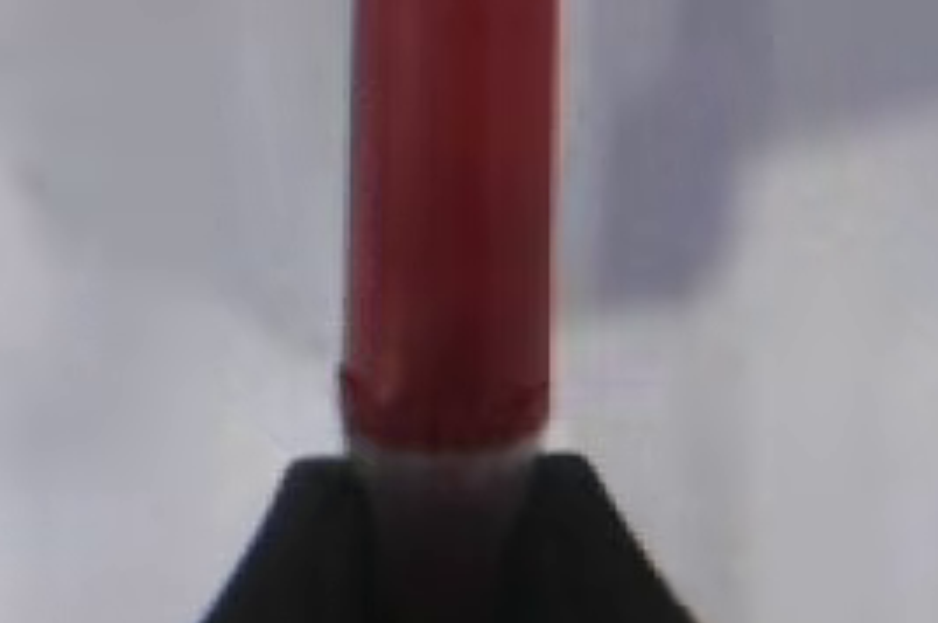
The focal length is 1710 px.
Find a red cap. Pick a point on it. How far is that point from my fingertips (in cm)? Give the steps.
Where the fingertips would meet: pixel (427, 507), depth ≈ 12.1 cm
Red cap: pixel (456, 19), depth ≈ 10.0 cm
Forward = object depth - fingertip depth = 10.0 - 12.1 = -2.1 cm
Right of the fingertips ≈ 0.2 cm
Down from the fingertips ≈ -3.3 cm
Total distance = √(forward² + right² + down²) = √((-2.1)² + 0.2² + (-3.3)²) = 3.9 cm
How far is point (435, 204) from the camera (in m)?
0.103
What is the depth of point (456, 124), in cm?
10.1
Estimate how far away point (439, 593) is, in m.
0.107
